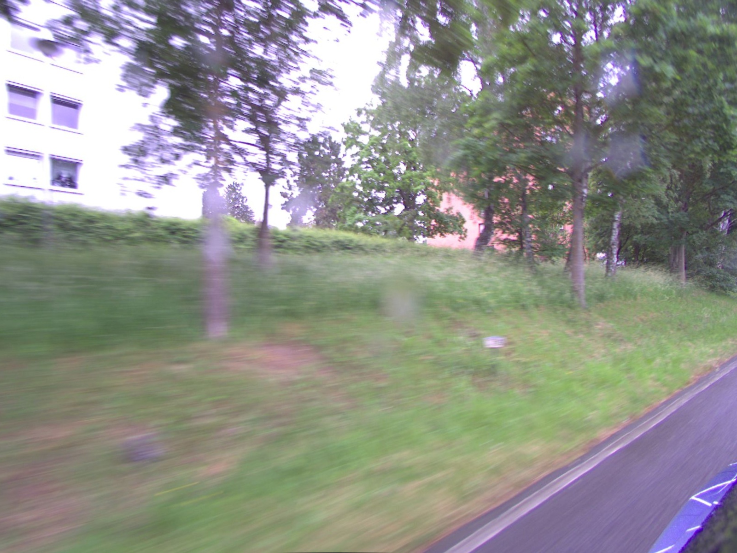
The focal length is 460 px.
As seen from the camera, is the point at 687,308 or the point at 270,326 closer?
the point at 270,326

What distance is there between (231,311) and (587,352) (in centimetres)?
698

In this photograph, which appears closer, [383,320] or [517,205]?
[383,320]

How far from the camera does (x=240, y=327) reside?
18.5 feet

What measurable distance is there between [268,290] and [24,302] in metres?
3.04

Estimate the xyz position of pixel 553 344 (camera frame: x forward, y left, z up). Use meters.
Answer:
(8.72, -3.41, -1.20)

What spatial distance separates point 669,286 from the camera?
63.1 ft

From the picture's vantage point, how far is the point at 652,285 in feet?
59.6

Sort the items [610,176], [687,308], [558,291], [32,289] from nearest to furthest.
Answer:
[32,289] → [558,291] → [610,176] → [687,308]

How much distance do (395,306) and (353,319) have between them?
125cm

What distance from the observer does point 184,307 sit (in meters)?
5.50

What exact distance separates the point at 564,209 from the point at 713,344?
424 inches

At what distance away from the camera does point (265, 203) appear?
360 inches

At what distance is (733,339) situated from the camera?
1111 cm

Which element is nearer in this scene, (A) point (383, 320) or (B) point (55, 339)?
(B) point (55, 339)

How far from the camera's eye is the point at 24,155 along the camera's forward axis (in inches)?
718

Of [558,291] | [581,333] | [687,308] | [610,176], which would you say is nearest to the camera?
[581,333]

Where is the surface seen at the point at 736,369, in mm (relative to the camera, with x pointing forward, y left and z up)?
(7778, -5901, -1436)

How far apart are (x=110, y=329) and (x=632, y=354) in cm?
843

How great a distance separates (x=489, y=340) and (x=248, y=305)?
356cm

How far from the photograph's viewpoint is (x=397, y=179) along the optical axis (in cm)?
3081

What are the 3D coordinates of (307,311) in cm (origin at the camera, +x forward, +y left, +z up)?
(685, 93, -51)

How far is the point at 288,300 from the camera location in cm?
689
